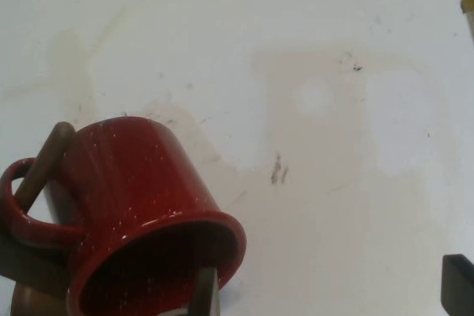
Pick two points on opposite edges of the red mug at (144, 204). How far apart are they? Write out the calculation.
Physical span ≈ 8.4 cm
Edges: (66, 262), (193, 168)
Span in the image = sqrt((193 - 66)^2 + (262 - 168)^2) = 158 px
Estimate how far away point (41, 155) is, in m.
0.231
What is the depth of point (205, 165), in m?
0.401
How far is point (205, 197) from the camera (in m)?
0.265
